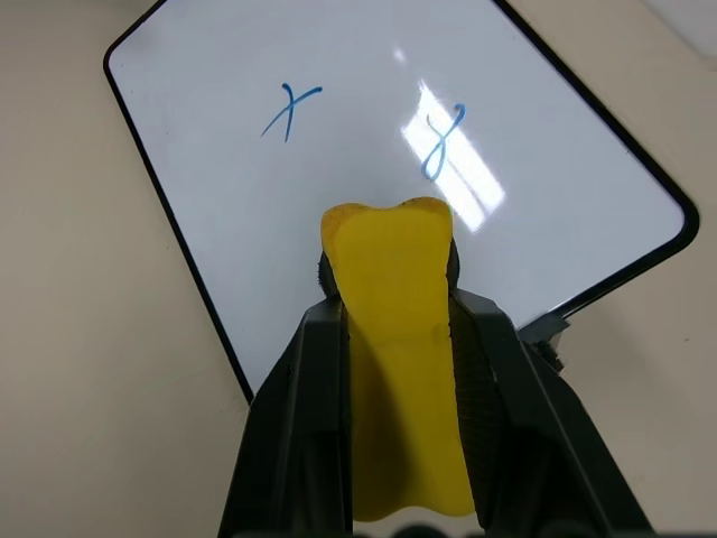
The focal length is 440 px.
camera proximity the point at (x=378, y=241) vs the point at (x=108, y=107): The point at (x=378, y=241)
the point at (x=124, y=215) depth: 25.0 centimeters
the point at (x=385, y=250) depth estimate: 9.7 centimeters
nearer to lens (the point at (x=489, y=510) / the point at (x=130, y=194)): The point at (x=489, y=510)
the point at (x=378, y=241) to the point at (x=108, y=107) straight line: 25.9 centimeters
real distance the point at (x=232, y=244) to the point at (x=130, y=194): 7.5 centimeters
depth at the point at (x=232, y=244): 23.5 centimeters
